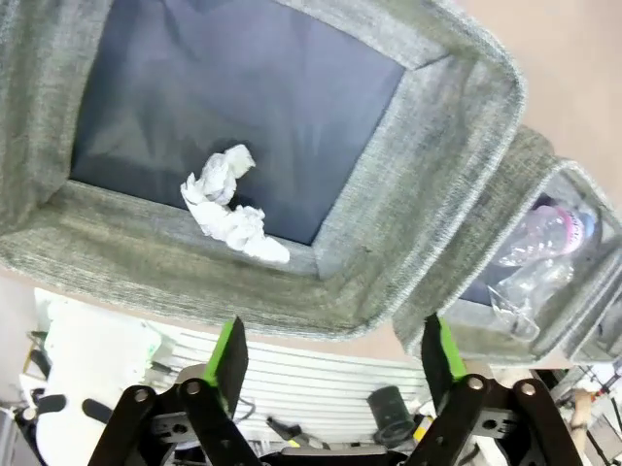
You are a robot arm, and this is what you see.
Looking through the camera, the paper at column 237, row 225 is about 24 cm away.
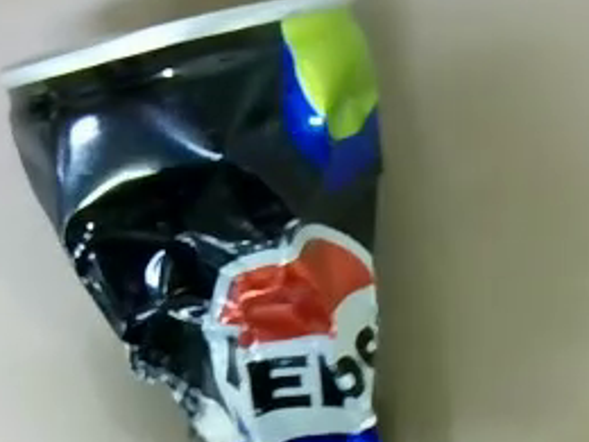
Looking through the camera, the can at column 241, row 391 is about 11 cm away.
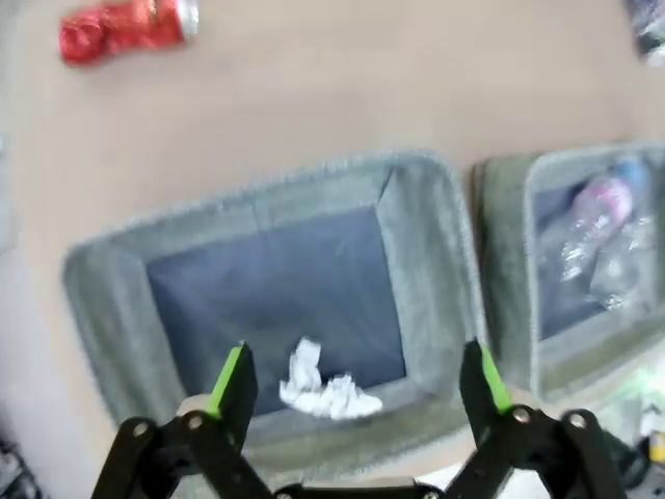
Looking through the camera, the counter at column 342, row 93 is about 31 cm away.
